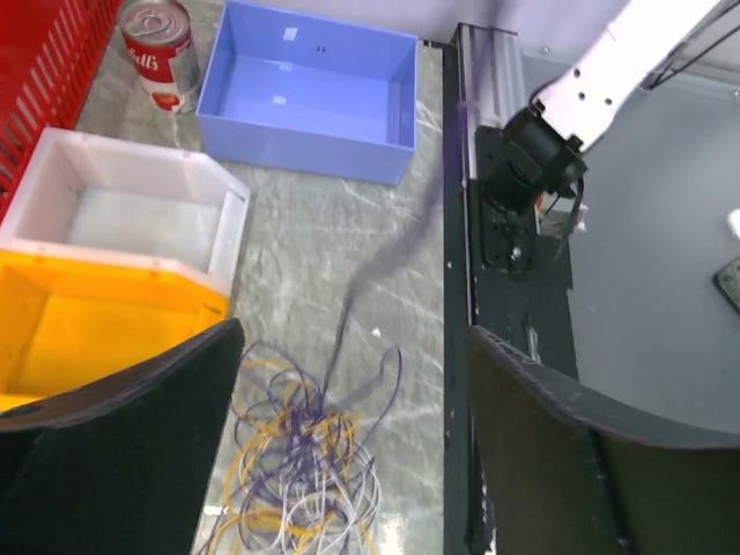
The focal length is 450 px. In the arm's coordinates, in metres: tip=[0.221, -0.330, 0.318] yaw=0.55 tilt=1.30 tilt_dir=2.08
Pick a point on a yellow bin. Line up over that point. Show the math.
Yellow bin: at (78, 320)
Where the gripper would land: (309, 427)
Offset right in the image ≈ -0.221 m
Offset up in the image ≈ 0.086 m
Image right, in the arm's axes = (cos(yaw), sin(yaw)) = (cos(0.55), sin(0.55)) = (0.853, 0.523)
Image up, in the arm's axes = (-sin(yaw), cos(yaw)) = (-0.523, 0.853)
Move = offset right × image right + offset up × image up = -0.221 × (0.853, 0.523) + 0.086 × (-0.523, 0.853) = (-0.233, -0.042) m
Goal = tip + move = (0.221, -0.330) + (-0.233, -0.042) = (-0.012, -0.372) m
Length of the move = √((-0.233)² + (-0.042)²) = 0.237 m
Lined up already (within 0.02 m)? 0.237 ≥ 0.02, so no
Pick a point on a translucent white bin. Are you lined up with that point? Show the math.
Translucent white bin: at (98, 199)
Where the gripper would land: (309, 427)
Offset right in the image ≈ -0.232 m
Offset up in the image ≈ 0.215 m
Image right, in the arm's axes = (cos(yaw), sin(yaw)) = (cos(0.55), sin(0.55)) = (0.853, 0.523)
Image up, in the arm's axes = (-sin(yaw), cos(yaw)) = (-0.523, 0.853)
Move = offset right × image right + offset up × image up = -0.232 × (0.853, 0.523) + 0.215 × (-0.523, 0.853) = (-0.310, 0.062) m
Goal = tip + move = (0.221, -0.330) + (-0.310, 0.062) = (-0.089, -0.268) m
Length of the move = √((-0.310)² + 0.062²) = 0.316 m
Lined up (within 0.02 m)? 0.316 ≥ 0.02, so no
